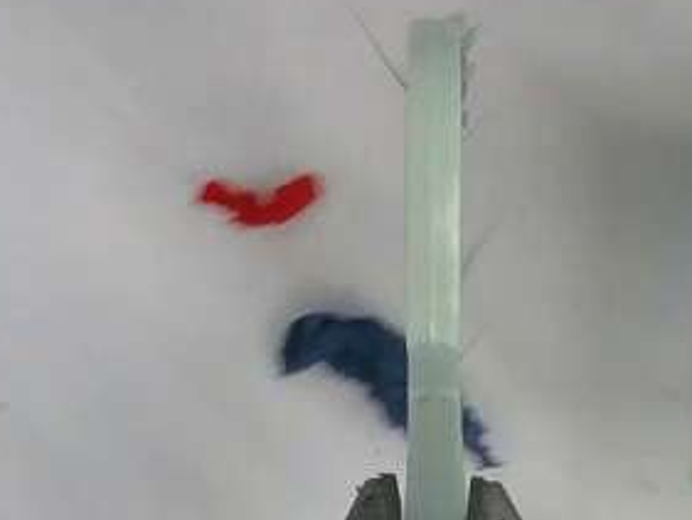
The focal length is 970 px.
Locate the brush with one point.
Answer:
(437, 240)

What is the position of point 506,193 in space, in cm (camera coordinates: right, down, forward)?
(6.8, -2.8, 40.5)

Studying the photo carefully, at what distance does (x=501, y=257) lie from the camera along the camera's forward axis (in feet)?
1.325

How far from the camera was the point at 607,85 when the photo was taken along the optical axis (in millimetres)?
395

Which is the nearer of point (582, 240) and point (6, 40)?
point (582, 240)

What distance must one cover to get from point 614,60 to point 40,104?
0.852 ft

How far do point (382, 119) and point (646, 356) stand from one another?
0.150 meters

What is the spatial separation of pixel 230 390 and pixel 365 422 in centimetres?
6.4

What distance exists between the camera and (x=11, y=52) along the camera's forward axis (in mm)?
474

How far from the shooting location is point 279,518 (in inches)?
16.73

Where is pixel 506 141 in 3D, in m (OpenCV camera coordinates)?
(0.068, -0.049, 0.406)

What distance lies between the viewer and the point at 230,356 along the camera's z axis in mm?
436

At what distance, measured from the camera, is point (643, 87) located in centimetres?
39.1

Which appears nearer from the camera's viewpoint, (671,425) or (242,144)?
(671,425)

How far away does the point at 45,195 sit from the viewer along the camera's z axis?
46.6cm

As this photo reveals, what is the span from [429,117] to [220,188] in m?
0.261

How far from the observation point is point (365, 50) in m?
0.425

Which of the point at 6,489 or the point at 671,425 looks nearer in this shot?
the point at 671,425
